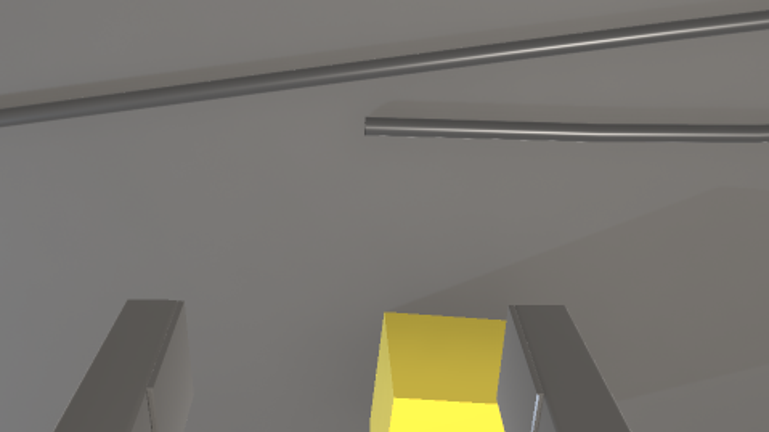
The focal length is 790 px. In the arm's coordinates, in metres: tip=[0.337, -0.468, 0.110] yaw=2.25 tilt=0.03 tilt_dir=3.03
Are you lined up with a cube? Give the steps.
Cube: at (442, 424)
Going straight down, the gripper lands at: (340, 140)
Offset right in the picture ~ 0.029 m
Offset up in the picture ~ -0.068 m
Picture right, in the arm's axes = (cos(yaw), sin(yaw)) = (cos(2.25), sin(2.25)) = (-0.628, 0.778)
Picture up, in the arm's axes = (-sin(yaw), cos(yaw)) = (-0.778, -0.628)
Move = offset right * picture right + offset up * picture up = 0.029 * (-0.628, 0.778) + (-0.068) * (-0.778, -0.628) = (0.035, 0.065) m
New position = tip + move = (0.337, -0.468) + (0.035, 0.065) = (0.372, -0.403) m
Distance to move = sqrt(0.035**2 + 0.065**2) = 0.074 m
Lined up (within 0.02 m)? 0.074 >= 0.02, so no
